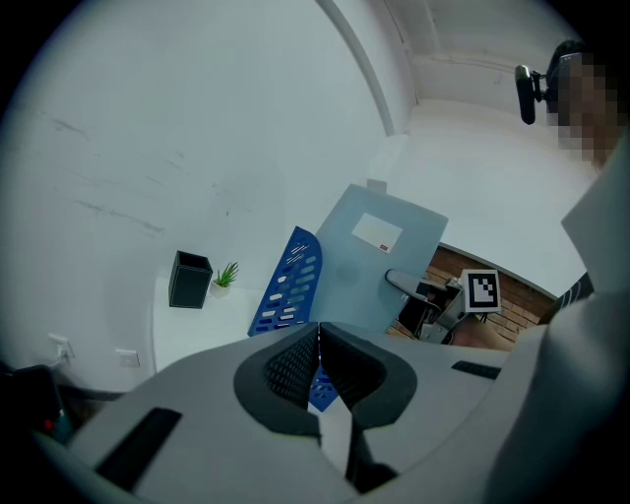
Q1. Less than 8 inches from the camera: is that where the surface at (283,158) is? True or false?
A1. false

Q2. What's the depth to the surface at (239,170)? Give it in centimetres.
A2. That's 39.4 centimetres.

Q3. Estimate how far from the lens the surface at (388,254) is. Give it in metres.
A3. 0.264 metres from the camera.

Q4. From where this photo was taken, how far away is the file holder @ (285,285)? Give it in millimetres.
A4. I'd estimate 304 millimetres.

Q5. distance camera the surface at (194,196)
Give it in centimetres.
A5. Roughly 33.1 centimetres.

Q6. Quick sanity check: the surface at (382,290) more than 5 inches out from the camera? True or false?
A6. true

